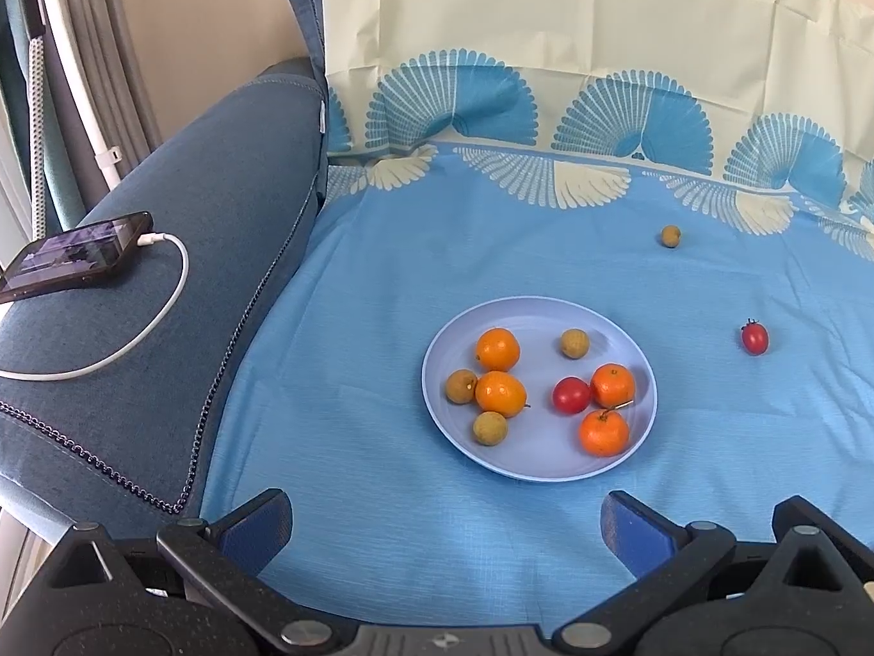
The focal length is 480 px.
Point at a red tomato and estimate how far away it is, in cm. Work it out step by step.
Location: (571, 394)
Edge pixels: (557, 410), (584, 382)
Apparent size = sqrt((584 - 557)^2 + (410 - 382)^2) = 39 px
Actual size: about 3.1 cm
Depth = focal length * actual size / apparent size = 480 * 3.1 / 39 = 38.2 cm
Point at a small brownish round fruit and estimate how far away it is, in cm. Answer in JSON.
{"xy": [461, 383], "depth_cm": 38.1}
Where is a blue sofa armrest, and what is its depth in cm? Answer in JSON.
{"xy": [112, 447], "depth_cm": 24.2}
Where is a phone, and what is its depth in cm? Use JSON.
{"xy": [84, 256], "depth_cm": 27.6}
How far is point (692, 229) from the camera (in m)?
0.568
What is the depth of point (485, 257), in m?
0.528
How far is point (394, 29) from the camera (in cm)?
54.6
